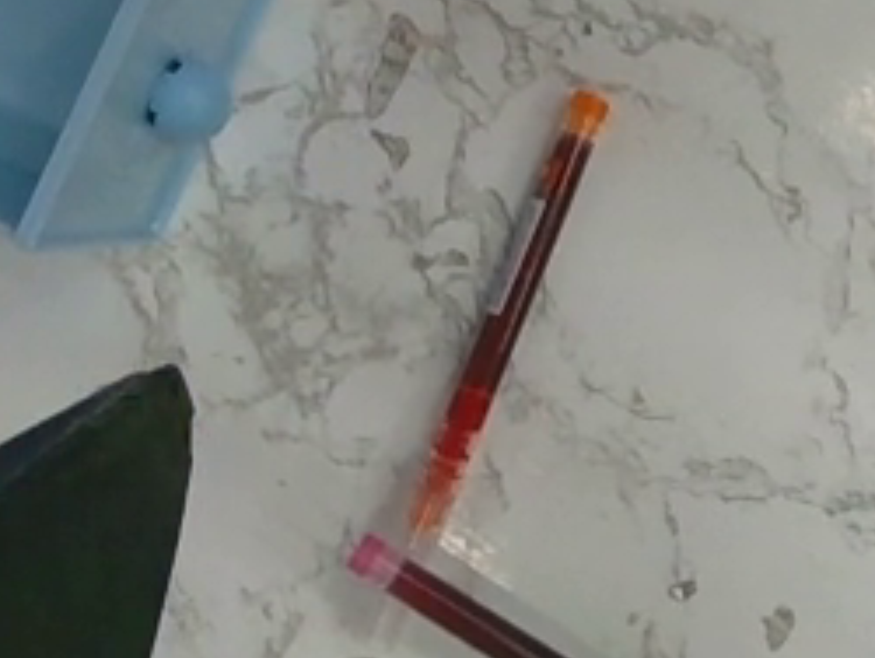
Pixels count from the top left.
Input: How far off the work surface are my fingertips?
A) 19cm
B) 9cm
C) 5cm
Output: A) 19cm
